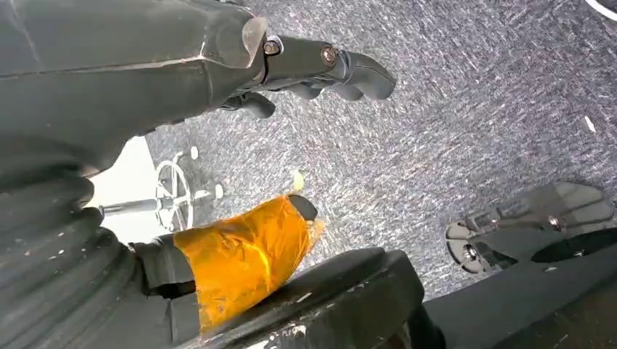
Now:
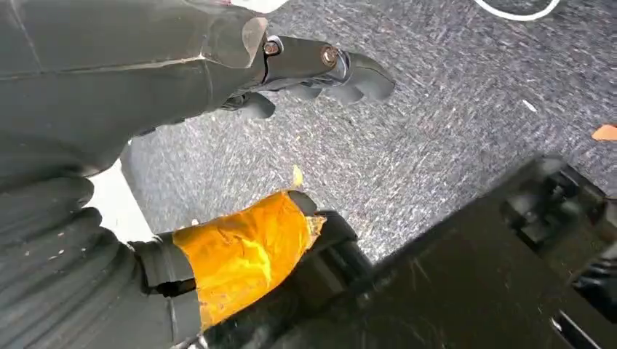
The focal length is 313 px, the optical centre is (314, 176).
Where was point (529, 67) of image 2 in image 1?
[607, 81]
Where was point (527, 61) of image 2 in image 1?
[607, 73]
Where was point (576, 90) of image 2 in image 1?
out of view
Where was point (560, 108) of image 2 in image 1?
out of view
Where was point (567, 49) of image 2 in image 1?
out of view
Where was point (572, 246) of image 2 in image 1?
out of view
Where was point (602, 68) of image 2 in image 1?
out of view
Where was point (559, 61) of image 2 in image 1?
out of view
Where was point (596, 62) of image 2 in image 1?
out of view
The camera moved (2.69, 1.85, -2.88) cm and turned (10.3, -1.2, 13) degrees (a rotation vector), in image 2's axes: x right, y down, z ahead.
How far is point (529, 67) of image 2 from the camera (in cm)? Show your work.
In image 1: (607, 81)
Lens distortion: small
Corrected for the turn = (607, 81) rotated by (-10.3, 1.2, -13) degrees = (581, 77)
Disparity in x = 581 - 529 = 52 px
Pixels from centre = 581 - 314 = 267 px
Depth = (focal length × move right - pixels from centre × move ahead) / disparity = (313 × 2.69 - 267 × (-2.88)) / 52 = (841.97 - (-768.96)) / 52 = 1610.93 / 52 = 31.0 cm
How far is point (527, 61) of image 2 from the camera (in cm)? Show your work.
In image 1: (607, 73)
Lens distortion: small
Corrected for the turn = (607, 73) rotated by (-10.3, 1.2, -13) degrees = (578, 70)
Disparity in x = 578 - 527 = 51 px
Pixels from centre = 578 - 314 = 264 px
Depth = (focal length × move right - pixels from centre × move ahead) / disparity = (313 × 2.69 - 264 × (-2.88)) / 51 = (841.97 - (-760.32)) / 51 = 1602.29 / 51 = 31.4 cm
